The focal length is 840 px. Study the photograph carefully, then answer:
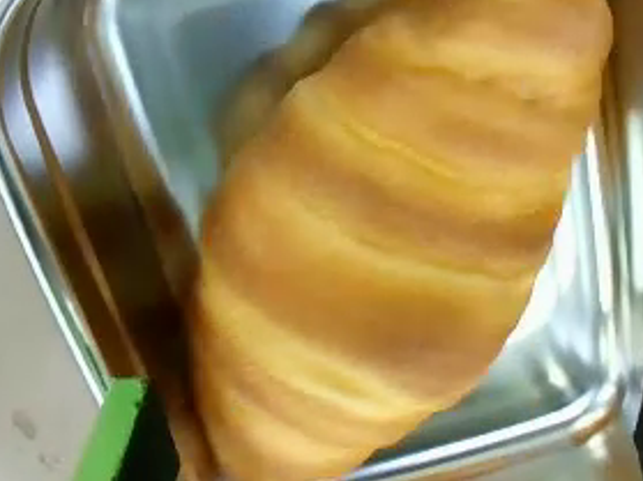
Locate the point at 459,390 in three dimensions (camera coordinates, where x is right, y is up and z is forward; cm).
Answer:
(2.7, -3.0, 16.5)

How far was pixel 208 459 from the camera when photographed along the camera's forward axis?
19.3 centimetres

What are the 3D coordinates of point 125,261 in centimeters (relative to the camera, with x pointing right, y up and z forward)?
(-4.1, -0.5, 17.2)

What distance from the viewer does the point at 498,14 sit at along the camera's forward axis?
14.3 cm

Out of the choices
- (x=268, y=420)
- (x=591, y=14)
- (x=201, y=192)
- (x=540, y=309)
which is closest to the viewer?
(x=591, y=14)

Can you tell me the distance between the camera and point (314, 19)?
6.75 inches

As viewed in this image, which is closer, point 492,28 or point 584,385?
point 492,28

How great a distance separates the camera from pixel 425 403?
0.534 feet

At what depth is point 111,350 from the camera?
0.157m

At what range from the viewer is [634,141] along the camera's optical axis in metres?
0.177

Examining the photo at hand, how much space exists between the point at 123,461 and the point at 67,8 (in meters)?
0.090

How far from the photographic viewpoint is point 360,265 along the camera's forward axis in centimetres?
15.3

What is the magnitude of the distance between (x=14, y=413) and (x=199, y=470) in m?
0.067

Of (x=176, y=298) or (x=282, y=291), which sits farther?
(x=176, y=298)

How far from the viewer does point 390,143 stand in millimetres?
150

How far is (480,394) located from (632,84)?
9.9cm

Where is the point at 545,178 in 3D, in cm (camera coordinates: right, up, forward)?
(4.2, 1.1, 15.2)

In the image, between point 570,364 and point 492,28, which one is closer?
point 492,28

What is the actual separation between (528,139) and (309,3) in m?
0.055

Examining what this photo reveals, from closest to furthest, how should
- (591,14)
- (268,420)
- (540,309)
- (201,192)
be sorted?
(591,14) → (268,420) → (201,192) → (540,309)

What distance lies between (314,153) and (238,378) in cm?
4.9

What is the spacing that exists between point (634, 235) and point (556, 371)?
0.168 feet

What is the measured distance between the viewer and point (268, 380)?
16.3cm
